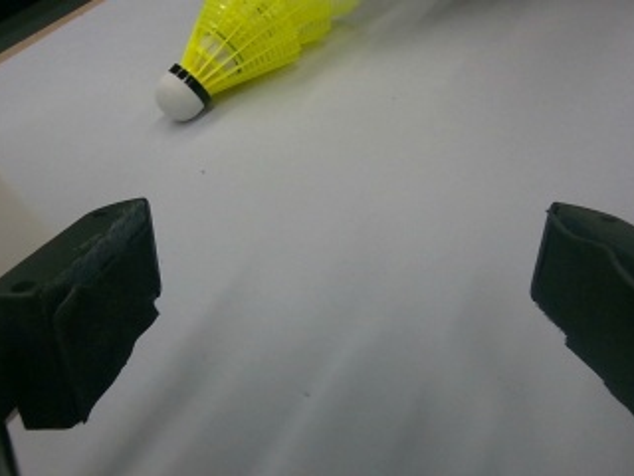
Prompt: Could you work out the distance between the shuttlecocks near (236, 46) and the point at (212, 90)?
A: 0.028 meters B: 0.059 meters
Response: A

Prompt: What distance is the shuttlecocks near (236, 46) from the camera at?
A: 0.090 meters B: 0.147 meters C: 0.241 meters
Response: C

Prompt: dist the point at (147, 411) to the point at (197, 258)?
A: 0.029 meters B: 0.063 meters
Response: B

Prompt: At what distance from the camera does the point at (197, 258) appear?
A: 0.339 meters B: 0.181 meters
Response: B

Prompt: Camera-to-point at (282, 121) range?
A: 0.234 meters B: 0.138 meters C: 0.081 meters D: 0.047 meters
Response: A

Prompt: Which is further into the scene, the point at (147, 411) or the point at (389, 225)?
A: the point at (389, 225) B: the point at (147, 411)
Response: A

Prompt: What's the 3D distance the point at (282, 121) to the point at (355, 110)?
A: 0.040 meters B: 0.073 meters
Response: A

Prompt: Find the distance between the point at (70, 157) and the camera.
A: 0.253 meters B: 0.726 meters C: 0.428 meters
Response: A

